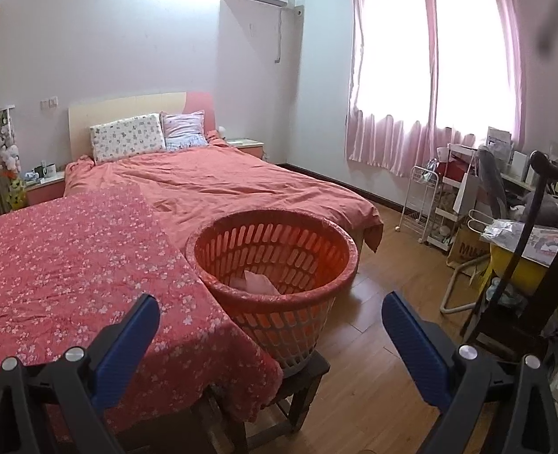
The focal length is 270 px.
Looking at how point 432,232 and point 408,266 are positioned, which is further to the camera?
point 432,232

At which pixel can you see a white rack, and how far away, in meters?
[423,200], 2.206 meters

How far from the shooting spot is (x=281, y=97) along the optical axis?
3164mm

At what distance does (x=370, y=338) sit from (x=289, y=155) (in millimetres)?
2785

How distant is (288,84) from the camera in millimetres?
3121

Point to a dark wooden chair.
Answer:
[547,270]

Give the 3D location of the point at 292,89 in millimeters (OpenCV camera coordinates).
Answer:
(180, -1745, 3139)

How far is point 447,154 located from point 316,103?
180.2 centimetres

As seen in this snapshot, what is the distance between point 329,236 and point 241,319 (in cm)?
23.4

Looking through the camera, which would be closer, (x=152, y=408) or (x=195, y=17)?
(x=152, y=408)

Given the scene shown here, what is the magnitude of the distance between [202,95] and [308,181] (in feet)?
5.684

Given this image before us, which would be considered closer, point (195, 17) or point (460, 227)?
point (460, 227)

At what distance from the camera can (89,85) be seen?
5.821ft

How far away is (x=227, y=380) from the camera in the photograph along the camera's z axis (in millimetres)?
308

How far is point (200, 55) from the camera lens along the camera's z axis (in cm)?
234.1

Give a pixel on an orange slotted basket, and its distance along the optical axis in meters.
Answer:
(273, 270), 0.601 meters

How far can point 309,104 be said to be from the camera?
3.024 meters

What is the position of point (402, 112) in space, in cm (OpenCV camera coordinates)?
(113.8, -104.2, 214.4)

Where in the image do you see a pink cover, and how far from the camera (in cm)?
[229, 186], 142.3 cm

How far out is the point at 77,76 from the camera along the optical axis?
166.1cm

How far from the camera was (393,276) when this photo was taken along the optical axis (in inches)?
61.36
